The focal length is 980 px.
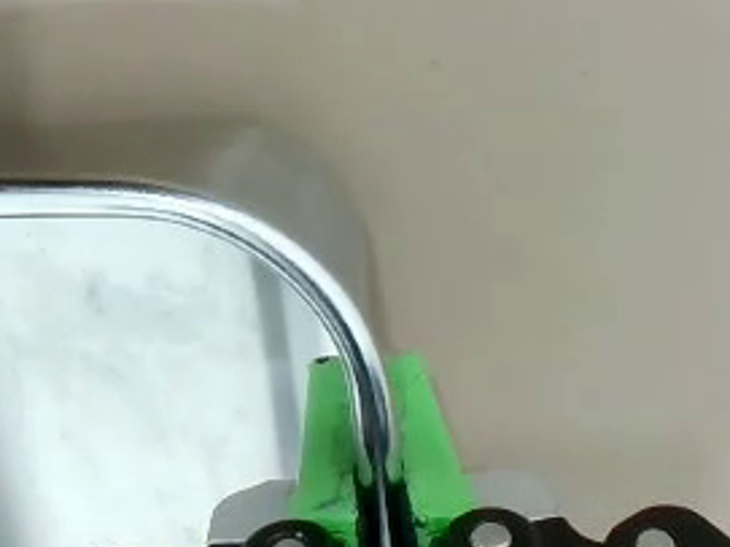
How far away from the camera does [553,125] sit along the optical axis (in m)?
0.150

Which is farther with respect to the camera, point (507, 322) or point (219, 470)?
point (219, 470)

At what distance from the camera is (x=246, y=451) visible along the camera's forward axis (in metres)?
0.187

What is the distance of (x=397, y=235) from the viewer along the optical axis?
0.162 meters

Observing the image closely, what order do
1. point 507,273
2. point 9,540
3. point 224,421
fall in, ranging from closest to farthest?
point 507,273
point 224,421
point 9,540

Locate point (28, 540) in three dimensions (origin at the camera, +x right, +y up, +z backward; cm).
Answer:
(-7.6, -6.0, -20.7)

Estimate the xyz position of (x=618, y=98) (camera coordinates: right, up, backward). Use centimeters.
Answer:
(3.9, 2.7, -14.6)

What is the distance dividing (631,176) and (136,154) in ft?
0.268

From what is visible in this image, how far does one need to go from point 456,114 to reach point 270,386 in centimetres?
6.2

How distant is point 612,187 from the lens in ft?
0.503

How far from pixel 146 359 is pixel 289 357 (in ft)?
0.089

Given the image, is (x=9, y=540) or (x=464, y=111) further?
(x=9, y=540)

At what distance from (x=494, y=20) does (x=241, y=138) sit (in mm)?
45

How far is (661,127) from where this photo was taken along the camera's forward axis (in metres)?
0.148

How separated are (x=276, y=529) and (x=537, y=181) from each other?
0.073 meters

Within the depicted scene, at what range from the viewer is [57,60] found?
154 mm

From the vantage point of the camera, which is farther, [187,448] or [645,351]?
[187,448]

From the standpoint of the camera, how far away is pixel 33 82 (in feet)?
0.512

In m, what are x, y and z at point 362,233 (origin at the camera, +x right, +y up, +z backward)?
(0.000, 0.007, -0.161)

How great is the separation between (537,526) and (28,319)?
10.8 cm

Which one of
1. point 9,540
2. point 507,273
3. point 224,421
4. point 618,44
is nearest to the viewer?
point 618,44

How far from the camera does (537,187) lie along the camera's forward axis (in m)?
0.155

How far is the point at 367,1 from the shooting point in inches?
5.68
